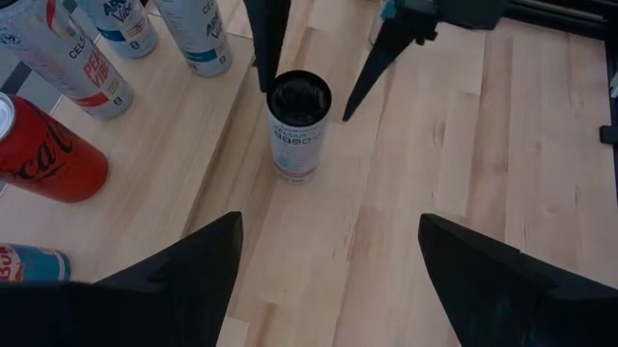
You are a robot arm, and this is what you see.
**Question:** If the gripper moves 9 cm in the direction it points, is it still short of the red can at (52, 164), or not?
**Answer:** Yes.

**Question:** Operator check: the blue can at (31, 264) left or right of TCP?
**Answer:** Left.

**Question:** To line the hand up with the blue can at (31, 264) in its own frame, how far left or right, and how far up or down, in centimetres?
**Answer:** Left 24.7 cm, then down 10.4 cm.

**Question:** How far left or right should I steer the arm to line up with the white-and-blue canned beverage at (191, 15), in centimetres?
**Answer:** Left 12.6 cm.

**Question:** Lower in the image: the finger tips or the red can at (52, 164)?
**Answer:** The finger tips.

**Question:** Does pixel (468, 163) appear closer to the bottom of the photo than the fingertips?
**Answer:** No.

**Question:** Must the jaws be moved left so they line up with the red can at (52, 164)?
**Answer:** Yes.

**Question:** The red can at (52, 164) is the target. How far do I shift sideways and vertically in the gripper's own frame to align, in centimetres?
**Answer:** Left 23.0 cm, then down 2.4 cm.

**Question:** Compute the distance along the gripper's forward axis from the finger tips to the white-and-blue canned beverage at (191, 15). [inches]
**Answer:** 9.3 in.

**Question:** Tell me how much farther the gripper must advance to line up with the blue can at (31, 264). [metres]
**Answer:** 0.123 m.

